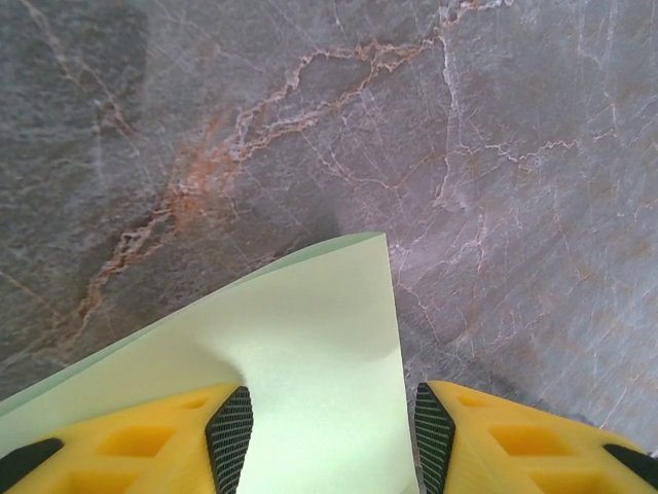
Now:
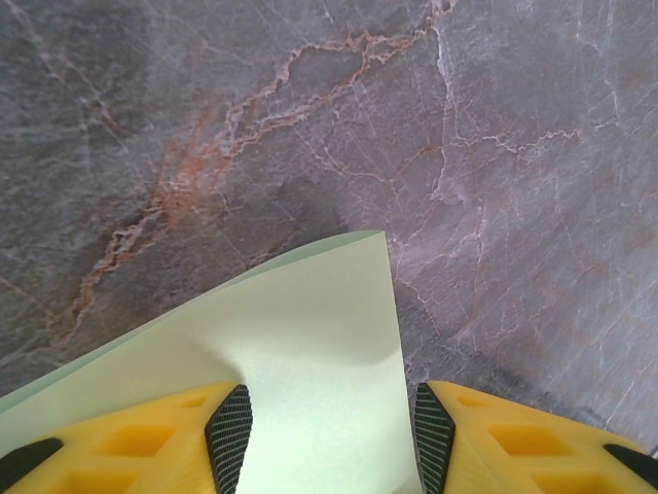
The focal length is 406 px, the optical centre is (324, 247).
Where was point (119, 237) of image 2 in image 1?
[128, 238]
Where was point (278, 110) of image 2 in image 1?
[287, 116]
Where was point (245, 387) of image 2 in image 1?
[246, 389]
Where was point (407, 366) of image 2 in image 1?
[406, 371]
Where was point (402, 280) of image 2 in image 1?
[403, 286]
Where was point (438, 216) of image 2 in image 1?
[440, 223]
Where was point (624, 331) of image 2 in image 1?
[618, 340]
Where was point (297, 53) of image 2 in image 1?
[308, 59]
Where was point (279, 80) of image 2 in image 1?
[289, 86]
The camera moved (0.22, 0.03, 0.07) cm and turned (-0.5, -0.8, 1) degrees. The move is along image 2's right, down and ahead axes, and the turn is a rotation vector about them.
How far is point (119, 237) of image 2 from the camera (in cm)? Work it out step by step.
Match in image 1: (128, 238)
Lens distortion: small
With the camera's turn undone = (128, 238) rotated by (0.5, 0.8, -1) degrees = (135, 238)
Disparity in x = 135 - 119 = 16 px
Pixels from centre = 135 - 324 = -189 px
Depth = (focal length * move right - pixels from centre * move ahead) / disparity = (406 * 0.22 - (-189) * 0.07) / 16 = (89.32 - (-13.23)) / 16 = 102.55 / 16 = 6.4 cm
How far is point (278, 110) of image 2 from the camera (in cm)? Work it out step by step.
Match in image 1: (287, 116)
Lens distortion: small
With the camera's turn undone = (287, 116) rotated by (0.5, 0.8, -1) degrees = (290, 113)
Disparity in x = 290 - 278 = 12 px
Pixels from centre = 290 - 324 = -34 px
Depth = (focal length * move right - pixels from centre * move ahead) / disparity = (406 * 0.22 - (-34) * 0.07) / 12 = (89.32 - (-2.38)) / 12 = 91.7 / 12 = 7.6 cm
